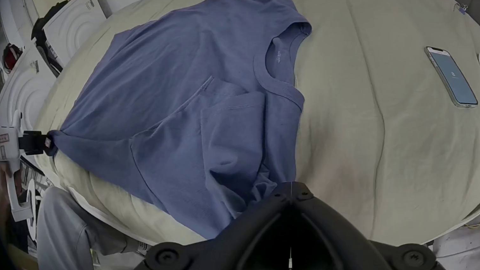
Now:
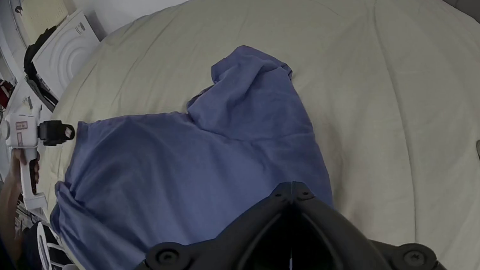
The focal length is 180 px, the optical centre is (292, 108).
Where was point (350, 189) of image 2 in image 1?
[314, 50]
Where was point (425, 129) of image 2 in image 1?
[373, 31]
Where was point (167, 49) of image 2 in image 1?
[183, 5]
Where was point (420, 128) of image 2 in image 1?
[369, 31]
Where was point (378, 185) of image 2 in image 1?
[334, 50]
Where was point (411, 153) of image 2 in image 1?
[360, 40]
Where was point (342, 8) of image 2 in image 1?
out of view
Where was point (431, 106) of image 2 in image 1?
[379, 23]
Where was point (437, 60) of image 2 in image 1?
[392, 6]
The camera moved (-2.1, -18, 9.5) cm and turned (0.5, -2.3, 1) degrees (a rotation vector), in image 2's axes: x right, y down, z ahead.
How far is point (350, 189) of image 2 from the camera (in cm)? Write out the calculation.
Same point in image 1: (314, 50)
Lens distortion: too large to triangulate
Depth ≈ 18.1 cm
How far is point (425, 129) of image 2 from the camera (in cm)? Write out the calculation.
Same point in image 1: (373, 31)
Lens distortion: too large to triangulate
Depth ≈ 21.0 cm
